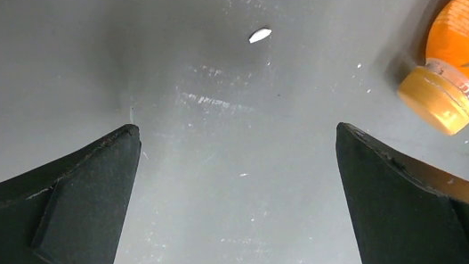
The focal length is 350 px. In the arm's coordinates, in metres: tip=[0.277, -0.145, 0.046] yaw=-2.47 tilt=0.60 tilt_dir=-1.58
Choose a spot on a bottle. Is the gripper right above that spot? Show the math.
Bottle: at (467, 72)
Going straight down, the gripper lands at: (212, 101)
Error right in the image ≈ 0.128 m
Error up in the image ≈ 0.010 m
Image right, in the arm's axes = (cos(yaw), sin(yaw)) = (cos(-2.47), sin(-2.47)) = (-0.783, -0.622)
Image up, in the arm's axes = (-sin(yaw), cos(yaw)) = (0.622, -0.783)
Move = error right * image right + error up * image up = 0.128 * (-0.783, -0.622) + 0.010 * (0.622, -0.783) = (-0.094, -0.087) m
New position = tip + move = (0.277, -0.145) + (-0.094, -0.087) = (0.183, -0.232) m
Length of the move = sqrt((-0.094)^2 + (-0.087)^2) = 0.128 m
Lined up (within 0.02 m)? 0.128 >= 0.02, so no
